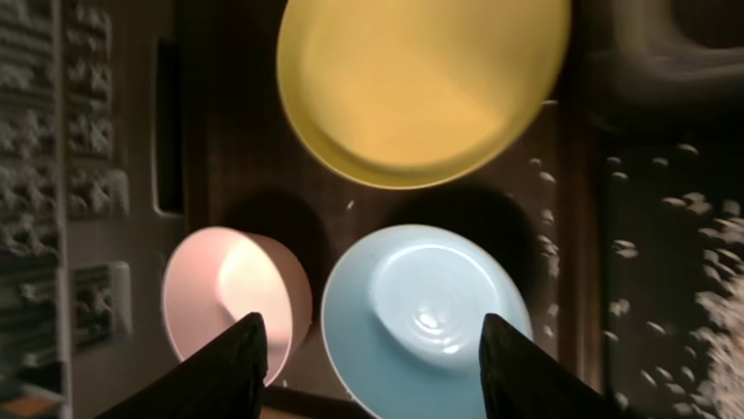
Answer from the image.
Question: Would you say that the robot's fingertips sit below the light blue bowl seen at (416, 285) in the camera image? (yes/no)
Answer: Yes.

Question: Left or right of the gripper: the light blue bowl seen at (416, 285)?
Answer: Right.

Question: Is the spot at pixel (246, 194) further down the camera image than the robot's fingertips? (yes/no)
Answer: No.

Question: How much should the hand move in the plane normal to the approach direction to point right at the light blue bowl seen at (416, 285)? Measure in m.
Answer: 0.031 m to the right, 0.081 m down.

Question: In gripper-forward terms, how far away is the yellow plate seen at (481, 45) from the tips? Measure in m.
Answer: 0.181 m.

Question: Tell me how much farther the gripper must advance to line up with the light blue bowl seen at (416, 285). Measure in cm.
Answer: 13.6 cm.

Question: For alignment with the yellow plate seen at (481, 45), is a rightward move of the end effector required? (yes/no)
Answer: Yes.

